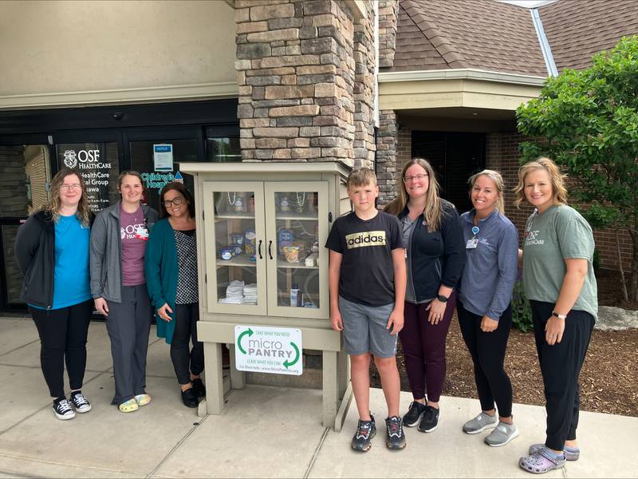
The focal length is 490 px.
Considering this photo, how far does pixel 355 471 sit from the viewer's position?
3.05m

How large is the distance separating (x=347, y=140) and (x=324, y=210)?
116 cm

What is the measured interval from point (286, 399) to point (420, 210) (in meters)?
1.97

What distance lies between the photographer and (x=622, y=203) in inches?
233

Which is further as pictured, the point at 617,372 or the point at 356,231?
the point at 617,372

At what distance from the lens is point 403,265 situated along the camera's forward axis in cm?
314

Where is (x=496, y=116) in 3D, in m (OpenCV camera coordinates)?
(3.29, -2.28, 8.99)

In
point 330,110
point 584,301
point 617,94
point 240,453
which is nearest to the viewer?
point 584,301

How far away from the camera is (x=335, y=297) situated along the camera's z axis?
10.9ft

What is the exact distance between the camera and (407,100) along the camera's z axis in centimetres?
746

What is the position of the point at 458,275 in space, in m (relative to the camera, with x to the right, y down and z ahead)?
(0.92, 0.24, 3.20)

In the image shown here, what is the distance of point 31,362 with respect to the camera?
502 centimetres

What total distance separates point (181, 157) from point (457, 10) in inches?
258

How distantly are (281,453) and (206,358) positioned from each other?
38.6 inches

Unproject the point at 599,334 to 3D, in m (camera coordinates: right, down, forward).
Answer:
(3.16, 1.07, 5.46)

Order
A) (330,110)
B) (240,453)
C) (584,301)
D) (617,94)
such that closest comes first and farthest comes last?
(584,301) → (240,453) → (330,110) → (617,94)

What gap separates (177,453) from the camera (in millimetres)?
3293

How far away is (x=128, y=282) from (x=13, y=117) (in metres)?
3.81

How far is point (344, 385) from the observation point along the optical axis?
4098mm

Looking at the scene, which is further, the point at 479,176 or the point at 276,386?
the point at 276,386

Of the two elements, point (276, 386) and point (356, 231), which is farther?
point (276, 386)

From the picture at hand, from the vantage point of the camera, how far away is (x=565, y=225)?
9.09ft

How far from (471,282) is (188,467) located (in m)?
2.20
